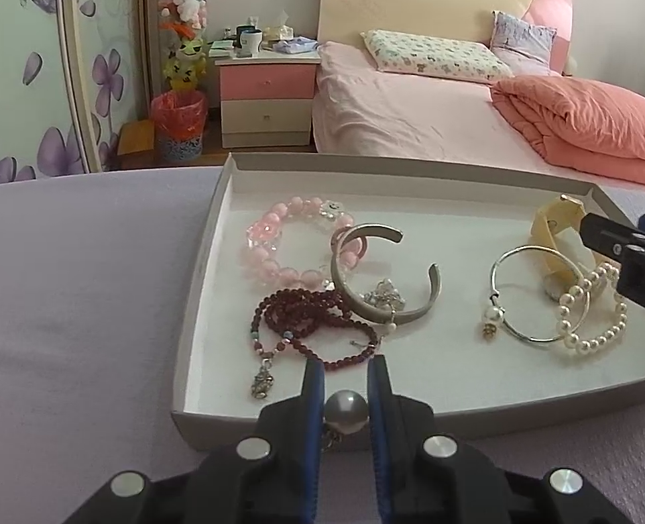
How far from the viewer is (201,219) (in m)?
0.287

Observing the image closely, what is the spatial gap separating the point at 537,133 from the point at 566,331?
1.247m

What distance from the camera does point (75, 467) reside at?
147 millimetres

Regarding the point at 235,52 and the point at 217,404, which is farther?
the point at 235,52

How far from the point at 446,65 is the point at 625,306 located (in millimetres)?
1645

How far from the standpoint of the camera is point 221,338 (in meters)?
0.207

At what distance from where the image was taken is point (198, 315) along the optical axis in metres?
0.195

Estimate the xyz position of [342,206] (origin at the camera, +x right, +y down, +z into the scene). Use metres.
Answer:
(0.014, -0.040, 0.291)

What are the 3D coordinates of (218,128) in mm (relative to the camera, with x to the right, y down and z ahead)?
(-524, -668, 1951)

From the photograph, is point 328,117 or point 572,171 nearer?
point 572,171

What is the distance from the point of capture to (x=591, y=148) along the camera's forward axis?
1047 millimetres

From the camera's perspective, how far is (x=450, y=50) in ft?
5.555

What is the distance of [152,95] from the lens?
1.931 metres

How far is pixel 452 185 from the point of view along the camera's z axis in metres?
0.317

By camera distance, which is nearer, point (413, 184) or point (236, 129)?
point (413, 184)

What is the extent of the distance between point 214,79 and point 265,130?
14.89 inches

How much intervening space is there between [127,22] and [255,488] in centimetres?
202.2

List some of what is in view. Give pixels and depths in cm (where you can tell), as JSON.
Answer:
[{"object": "dark red bead strand", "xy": [308, 325]}, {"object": "thin silver hoop", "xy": [539, 294]}, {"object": "pink bead bracelet", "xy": [281, 241]}, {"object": "grey pearl bead", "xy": [346, 410], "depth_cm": 11.1}, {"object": "white tray", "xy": [207, 315], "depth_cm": 21.6}, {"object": "silver cuff", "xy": [388, 274], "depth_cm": 25.3}]
